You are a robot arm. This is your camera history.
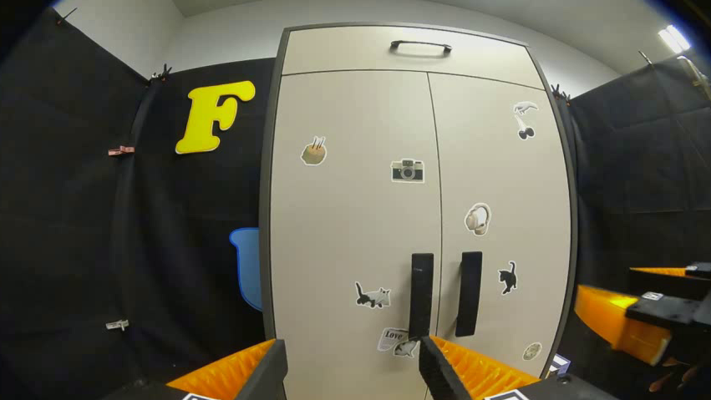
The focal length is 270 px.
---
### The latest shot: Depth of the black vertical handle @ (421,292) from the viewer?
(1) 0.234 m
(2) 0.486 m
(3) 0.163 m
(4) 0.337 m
(4) 0.337 m

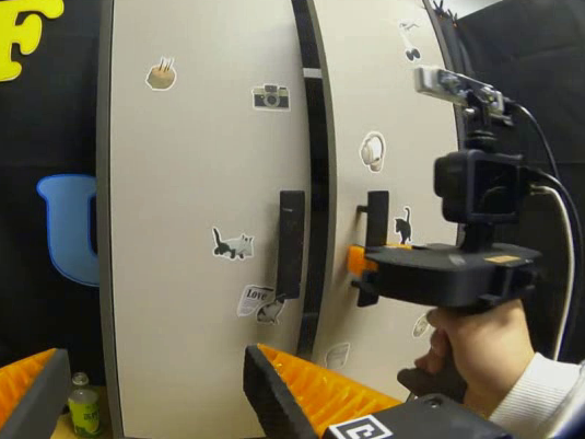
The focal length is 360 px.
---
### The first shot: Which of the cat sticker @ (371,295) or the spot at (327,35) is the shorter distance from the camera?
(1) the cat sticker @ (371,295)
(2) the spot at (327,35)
(1) the cat sticker @ (371,295)

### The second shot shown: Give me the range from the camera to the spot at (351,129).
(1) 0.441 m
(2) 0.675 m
(1) 0.441 m

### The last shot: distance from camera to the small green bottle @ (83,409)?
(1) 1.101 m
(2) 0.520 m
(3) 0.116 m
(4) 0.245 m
(2) 0.520 m

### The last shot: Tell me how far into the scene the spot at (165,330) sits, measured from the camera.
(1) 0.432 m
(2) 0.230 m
(1) 0.432 m

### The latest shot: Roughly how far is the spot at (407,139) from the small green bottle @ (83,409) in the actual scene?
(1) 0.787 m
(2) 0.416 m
(1) 0.787 m

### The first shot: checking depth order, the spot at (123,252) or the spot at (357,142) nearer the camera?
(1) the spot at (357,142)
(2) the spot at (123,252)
(1) the spot at (357,142)

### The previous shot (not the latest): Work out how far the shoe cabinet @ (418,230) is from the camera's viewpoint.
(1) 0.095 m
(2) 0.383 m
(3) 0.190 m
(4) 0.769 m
(2) 0.383 m

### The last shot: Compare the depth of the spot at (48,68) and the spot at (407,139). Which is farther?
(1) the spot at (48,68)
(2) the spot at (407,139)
(1) the spot at (48,68)

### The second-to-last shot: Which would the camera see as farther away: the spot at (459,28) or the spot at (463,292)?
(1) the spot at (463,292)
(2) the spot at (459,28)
(2) the spot at (459,28)

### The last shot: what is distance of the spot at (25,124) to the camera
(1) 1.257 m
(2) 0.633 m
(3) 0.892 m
(2) 0.633 m

